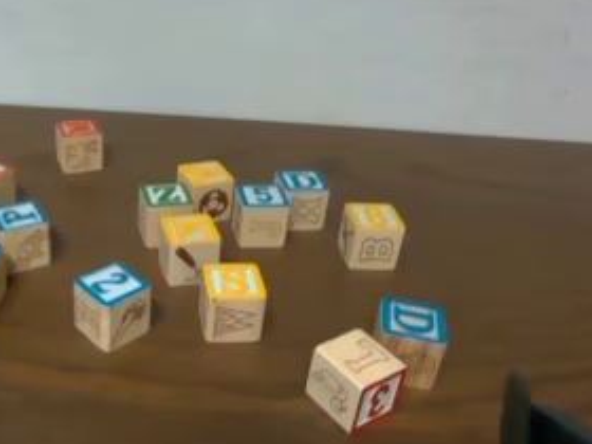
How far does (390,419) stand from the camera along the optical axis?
33.6 cm

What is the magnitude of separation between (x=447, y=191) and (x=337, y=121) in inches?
5.17

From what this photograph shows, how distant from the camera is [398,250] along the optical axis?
0.437m

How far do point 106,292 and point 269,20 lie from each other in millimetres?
327

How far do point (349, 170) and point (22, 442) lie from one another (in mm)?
348

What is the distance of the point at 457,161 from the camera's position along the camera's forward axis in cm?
59.7

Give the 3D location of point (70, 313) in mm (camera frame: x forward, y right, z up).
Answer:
(359, -122, -50)

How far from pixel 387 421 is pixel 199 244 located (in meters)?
0.135

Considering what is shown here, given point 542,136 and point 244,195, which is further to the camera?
point 542,136

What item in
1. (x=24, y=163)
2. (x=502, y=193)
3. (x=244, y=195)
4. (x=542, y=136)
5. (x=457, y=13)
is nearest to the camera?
(x=244, y=195)

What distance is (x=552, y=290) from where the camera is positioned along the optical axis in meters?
0.454

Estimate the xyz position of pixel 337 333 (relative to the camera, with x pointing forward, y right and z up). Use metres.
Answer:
(0.384, 0.021, -0.060)

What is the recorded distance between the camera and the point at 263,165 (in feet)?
1.796

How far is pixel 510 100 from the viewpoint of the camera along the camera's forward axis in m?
0.643

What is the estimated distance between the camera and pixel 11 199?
428 mm

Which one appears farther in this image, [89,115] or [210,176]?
[89,115]

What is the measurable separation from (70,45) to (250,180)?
20.3 cm

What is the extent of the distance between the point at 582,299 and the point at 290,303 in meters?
0.177

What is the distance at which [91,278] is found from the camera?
0.340 m

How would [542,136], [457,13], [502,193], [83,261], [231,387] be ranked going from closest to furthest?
[231,387], [83,261], [502,193], [457,13], [542,136]

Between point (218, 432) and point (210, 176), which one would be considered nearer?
point (218, 432)

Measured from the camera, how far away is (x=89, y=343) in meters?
0.342

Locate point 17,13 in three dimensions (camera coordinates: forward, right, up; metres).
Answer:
(0.546, -0.233, 0.177)
